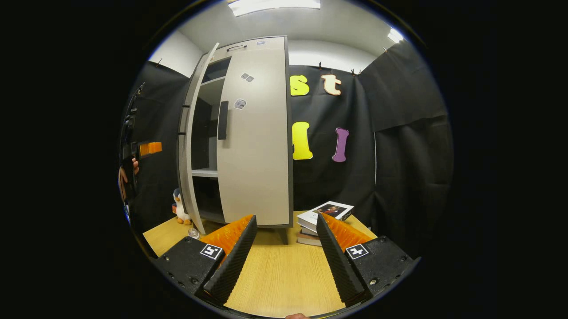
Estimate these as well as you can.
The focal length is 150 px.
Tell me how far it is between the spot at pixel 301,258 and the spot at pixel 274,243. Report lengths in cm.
It's about 14.2 cm.
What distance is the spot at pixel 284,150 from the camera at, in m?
I'd estimate 0.386 m.
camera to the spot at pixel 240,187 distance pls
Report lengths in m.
Approximately 0.389 m.
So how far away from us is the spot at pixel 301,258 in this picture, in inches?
Its depth is about 14.4 in.
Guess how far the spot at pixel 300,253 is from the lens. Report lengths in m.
About 0.403 m from the camera.
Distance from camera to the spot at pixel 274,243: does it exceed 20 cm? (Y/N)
Y.
